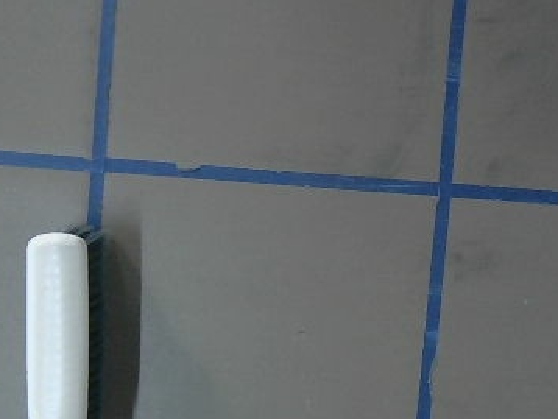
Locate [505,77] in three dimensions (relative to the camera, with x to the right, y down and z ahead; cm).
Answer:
(15.9, -9.3, 50.0)

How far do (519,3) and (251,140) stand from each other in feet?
0.692

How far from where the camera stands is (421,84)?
504mm

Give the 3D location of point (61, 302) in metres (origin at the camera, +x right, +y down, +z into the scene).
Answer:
(-0.137, 0.059, 0.466)

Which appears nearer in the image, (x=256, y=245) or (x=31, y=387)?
(x=31, y=387)

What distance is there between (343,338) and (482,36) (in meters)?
0.235

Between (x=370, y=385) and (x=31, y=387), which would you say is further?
(x=370, y=385)

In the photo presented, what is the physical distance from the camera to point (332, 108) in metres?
0.508

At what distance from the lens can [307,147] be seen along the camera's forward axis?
510 millimetres

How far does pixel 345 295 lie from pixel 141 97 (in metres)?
0.200

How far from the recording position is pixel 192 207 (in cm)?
51.6

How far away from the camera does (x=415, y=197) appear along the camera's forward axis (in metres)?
0.505

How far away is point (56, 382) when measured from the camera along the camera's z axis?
46.6cm

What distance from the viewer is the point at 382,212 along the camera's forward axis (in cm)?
50.7

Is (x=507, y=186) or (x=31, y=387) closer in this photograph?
(x=31, y=387)

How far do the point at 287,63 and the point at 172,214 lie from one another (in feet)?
0.438

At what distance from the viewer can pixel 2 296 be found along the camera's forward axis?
52.6 centimetres

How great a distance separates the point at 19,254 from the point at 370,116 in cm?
26.6

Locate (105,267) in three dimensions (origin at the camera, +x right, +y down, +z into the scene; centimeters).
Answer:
(-12.2, 4.1, 52.0)

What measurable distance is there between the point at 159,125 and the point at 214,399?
0.198 meters

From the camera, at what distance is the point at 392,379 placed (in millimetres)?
507
